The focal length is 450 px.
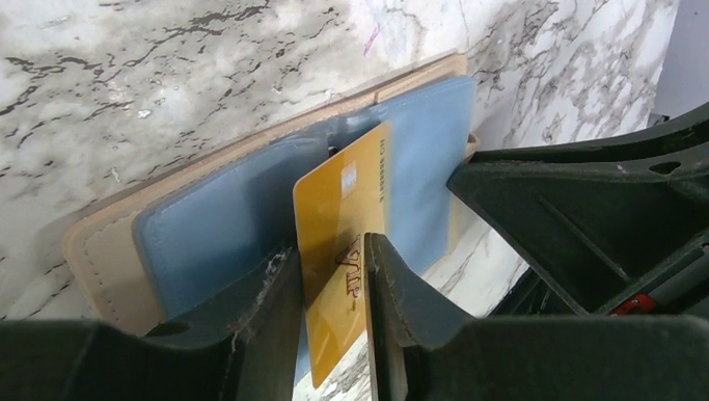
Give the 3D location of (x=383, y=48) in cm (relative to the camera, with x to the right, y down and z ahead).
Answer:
(1.0, -5.3, 15.5)

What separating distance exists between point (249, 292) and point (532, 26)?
0.208m

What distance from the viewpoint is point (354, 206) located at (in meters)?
0.152

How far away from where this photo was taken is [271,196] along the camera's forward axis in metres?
0.138

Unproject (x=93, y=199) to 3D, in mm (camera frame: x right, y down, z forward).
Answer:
(-60, 0, 104)

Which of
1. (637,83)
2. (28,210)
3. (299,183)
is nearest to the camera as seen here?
(28,210)

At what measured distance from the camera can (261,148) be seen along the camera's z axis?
13.2cm

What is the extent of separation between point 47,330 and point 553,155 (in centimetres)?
20.0

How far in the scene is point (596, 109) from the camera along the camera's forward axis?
0.355m

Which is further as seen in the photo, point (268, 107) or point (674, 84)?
point (674, 84)

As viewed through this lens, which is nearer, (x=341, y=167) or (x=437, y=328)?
(x=437, y=328)

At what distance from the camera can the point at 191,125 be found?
0.375 feet

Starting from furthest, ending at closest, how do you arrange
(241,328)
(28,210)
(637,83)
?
(637,83) > (28,210) > (241,328)

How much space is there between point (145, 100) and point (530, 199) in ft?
0.486

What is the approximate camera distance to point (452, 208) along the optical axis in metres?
0.220

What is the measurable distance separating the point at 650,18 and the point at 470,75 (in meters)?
0.290

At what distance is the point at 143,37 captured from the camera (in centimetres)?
9.9

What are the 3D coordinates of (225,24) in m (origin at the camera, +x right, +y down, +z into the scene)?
(-0.032, -0.044, 0.111)

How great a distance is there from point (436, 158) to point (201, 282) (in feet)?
0.341

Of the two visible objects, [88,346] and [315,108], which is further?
[315,108]

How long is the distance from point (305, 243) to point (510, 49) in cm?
15.2

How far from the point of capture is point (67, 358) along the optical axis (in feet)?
0.106

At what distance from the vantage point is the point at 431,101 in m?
0.169
